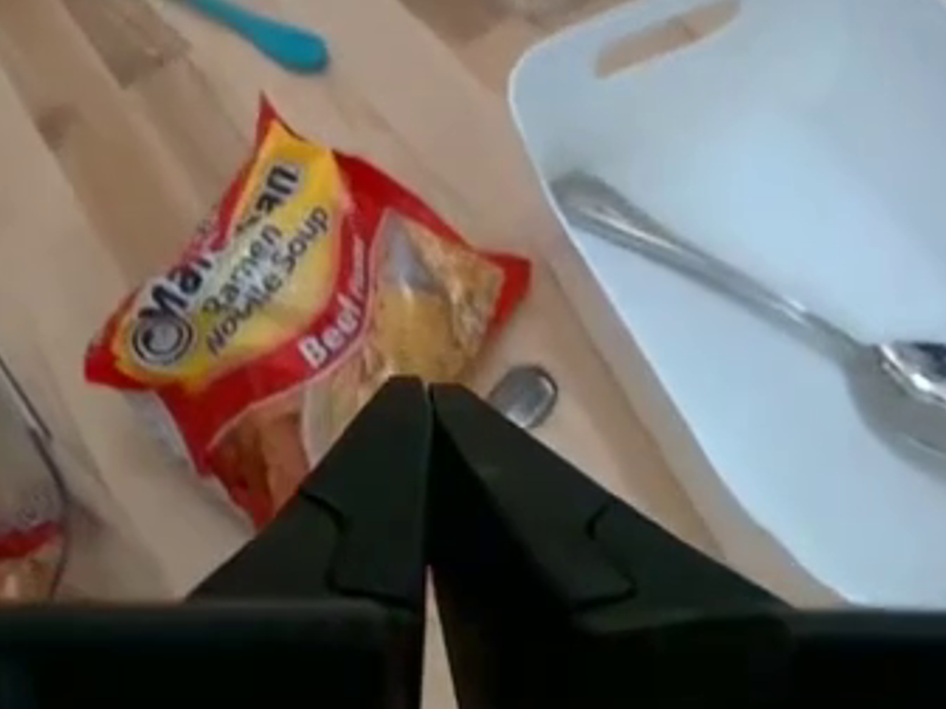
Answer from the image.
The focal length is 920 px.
Test item: indicate whether the white tray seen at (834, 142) is located left or right of the gripper. Tell me briefly.
Confirmed: right.
How far must you still advance to be level with the white tray? Tell me briefly.
About 0.250 metres, forward only.
